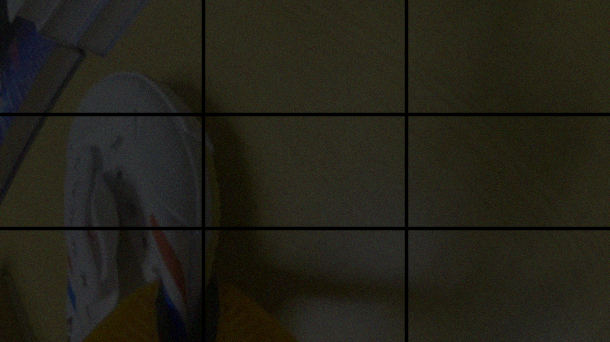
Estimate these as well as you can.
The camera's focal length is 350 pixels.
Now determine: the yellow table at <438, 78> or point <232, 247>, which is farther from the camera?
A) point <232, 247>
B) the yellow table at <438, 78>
A

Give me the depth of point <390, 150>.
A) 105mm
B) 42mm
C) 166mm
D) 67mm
C

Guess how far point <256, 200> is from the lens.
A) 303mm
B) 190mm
B

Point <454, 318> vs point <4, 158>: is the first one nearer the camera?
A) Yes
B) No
A

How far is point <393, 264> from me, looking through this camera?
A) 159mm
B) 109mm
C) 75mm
A

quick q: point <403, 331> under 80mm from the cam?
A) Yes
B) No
B

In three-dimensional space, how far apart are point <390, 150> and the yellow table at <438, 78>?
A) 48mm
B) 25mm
A

